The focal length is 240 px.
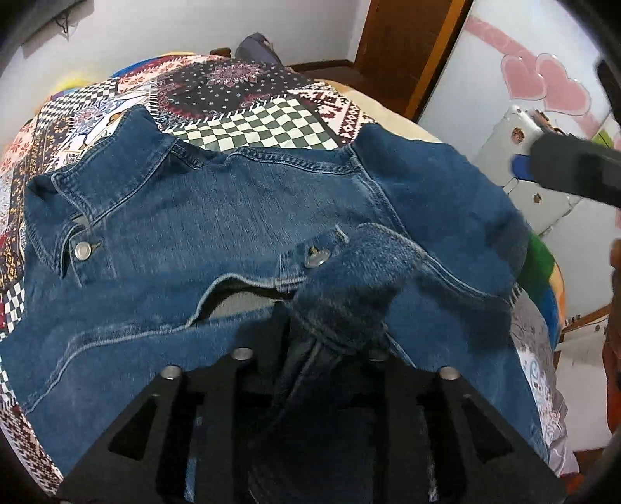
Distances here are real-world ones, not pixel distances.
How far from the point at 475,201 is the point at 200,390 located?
27.0 cm

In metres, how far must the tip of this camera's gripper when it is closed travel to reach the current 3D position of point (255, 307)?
0.04

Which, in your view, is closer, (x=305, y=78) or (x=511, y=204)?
(x=511, y=204)

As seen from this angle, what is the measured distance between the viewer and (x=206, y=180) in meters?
0.19

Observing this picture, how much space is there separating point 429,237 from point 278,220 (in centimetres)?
12.1

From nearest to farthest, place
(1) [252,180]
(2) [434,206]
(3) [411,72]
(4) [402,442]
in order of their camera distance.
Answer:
(4) [402,442]
(2) [434,206]
(1) [252,180]
(3) [411,72]

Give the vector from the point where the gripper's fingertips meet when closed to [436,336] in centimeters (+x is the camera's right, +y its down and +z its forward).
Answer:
(8.1, 2.1, 0.2)

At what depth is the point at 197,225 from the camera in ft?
0.57

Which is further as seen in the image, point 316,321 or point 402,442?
point 316,321

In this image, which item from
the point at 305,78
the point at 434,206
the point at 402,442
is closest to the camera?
the point at 402,442

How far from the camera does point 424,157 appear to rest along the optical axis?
18.7 cm

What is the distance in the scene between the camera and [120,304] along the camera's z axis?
0.441 feet

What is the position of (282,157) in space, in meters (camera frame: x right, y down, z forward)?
(-0.027, -0.088, 0.214)

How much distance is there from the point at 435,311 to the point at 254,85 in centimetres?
37.6

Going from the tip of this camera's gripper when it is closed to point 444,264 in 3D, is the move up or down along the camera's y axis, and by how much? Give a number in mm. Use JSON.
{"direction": "up", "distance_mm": 23}

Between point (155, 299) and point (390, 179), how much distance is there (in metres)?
0.21

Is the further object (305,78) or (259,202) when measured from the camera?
(305,78)

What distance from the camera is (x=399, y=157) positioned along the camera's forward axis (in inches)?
7.07

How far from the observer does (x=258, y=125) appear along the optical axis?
0.25 m

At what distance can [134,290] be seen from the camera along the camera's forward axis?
14.1 cm

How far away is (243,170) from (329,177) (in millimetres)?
79

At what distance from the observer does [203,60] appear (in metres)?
0.34

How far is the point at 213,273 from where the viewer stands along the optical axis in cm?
15.8

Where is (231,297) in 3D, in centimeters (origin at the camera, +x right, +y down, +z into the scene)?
(-5.4, 3.2, 15.2)

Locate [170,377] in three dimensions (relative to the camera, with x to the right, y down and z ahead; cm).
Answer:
(-4.9, 4.4, 6.3)

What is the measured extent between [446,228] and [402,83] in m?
1.84

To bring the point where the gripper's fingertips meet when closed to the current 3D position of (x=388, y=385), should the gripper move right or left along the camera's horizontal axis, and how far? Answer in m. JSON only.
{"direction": "right", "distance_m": 0.026}
